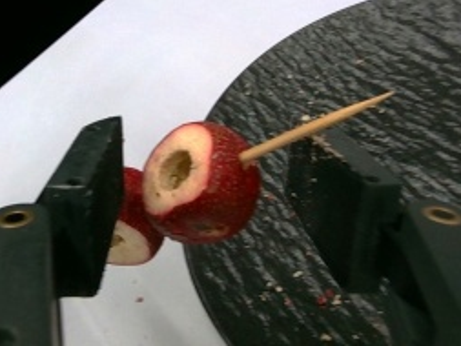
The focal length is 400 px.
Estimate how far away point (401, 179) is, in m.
0.163
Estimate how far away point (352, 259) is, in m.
0.077
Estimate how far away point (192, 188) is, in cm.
8.6
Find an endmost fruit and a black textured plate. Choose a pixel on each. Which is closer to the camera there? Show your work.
Endmost fruit: at (201, 186), depth ≈ 8.5 cm
Black textured plate: at (440, 42), depth ≈ 18.9 cm
Compare the depths: 8.5 < 18.9
Answer: endmost fruit
